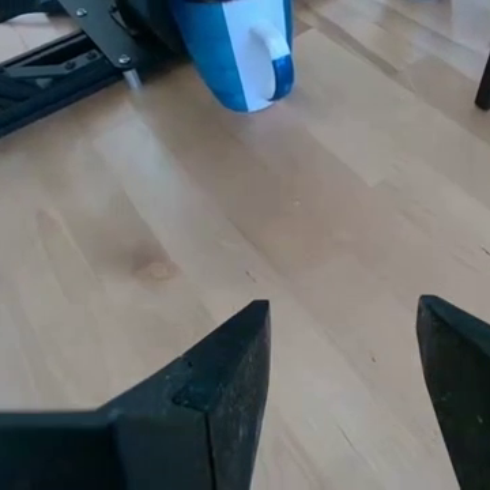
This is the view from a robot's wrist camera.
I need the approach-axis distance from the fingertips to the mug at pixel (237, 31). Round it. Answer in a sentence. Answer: The remaining forward travel before the fingers are even with the mug at pixel (237, 31) is 9 in.
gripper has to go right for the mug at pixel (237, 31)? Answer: No.
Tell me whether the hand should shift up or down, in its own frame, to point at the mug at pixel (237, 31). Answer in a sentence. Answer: In the tool frame, pointing straight at the mug at pixel (237, 31) requires the gripper to move up.
